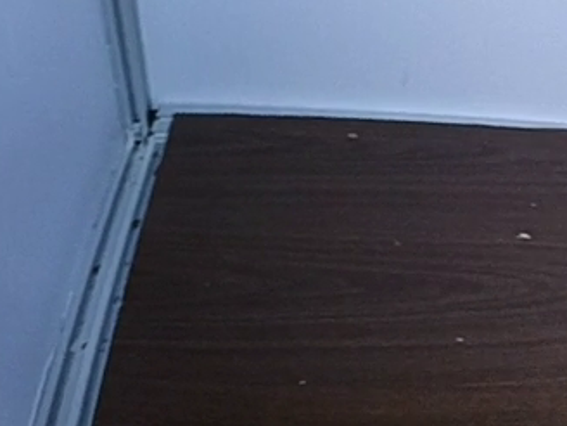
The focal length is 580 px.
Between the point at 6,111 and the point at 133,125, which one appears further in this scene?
the point at 133,125

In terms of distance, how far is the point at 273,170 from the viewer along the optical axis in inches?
22.96

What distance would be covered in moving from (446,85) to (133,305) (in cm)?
42.7

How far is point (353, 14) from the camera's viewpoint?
0.596 meters

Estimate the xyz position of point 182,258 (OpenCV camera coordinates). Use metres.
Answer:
(-0.088, 0.040, 0.501)

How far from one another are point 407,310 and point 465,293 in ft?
0.183

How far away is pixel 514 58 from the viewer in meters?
0.619

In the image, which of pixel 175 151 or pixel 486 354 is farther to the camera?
pixel 175 151

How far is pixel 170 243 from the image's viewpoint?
1.688 ft

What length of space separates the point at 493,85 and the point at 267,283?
14.56 inches

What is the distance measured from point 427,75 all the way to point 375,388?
380 millimetres

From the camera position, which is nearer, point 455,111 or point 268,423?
point 268,423

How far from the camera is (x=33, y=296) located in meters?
0.434

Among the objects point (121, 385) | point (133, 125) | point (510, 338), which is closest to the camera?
point (121, 385)

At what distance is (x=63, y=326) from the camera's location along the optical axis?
0.461 meters

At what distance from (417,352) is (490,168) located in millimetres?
245

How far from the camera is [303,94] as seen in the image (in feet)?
2.191

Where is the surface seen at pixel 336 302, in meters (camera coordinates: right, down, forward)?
(0.043, 0.073, 0.471)

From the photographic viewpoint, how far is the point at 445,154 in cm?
60.5

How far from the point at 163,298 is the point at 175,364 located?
0.213ft

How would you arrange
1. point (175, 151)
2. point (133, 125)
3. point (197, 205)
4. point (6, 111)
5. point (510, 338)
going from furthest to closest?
point (133, 125) > point (175, 151) > point (197, 205) > point (510, 338) > point (6, 111)

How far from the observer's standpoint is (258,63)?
25.27 inches

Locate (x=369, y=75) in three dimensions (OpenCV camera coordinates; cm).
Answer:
(9.7, -15.6, 64.6)
